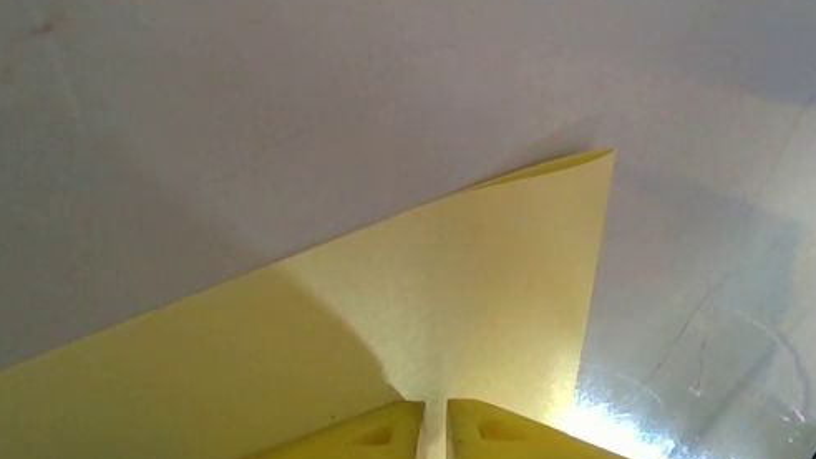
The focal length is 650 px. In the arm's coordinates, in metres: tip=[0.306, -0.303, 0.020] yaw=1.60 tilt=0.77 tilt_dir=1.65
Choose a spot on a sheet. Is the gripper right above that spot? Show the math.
Sheet: at (471, 274)
Where the gripper would land: (422, 424)
Gap right in the image ≈ 0.010 m
Gap up in the image ≈ 0.022 m
Image right, in the arm's axes = (cos(yaw), sin(yaw)) = (cos(1.60), sin(1.60)) = (-0.029, 1.000)
Image up, in the arm's axes = (-sin(yaw), cos(yaw)) = (-1.000, -0.029)
Move = gap right × image right + gap up × image up = 0.010 × (-0.029, 1.000) + 0.022 × (-1.000, -0.029) = (-0.022, 0.009) m
Goal = tip + move = (0.306, -0.303) + (-0.022, 0.009) = (0.284, -0.294) m
Distance to move = √((-0.022)² + 0.009²) = 0.024 m
Lined up (within 0.02 m)? 0.024 ≥ 0.02, so no
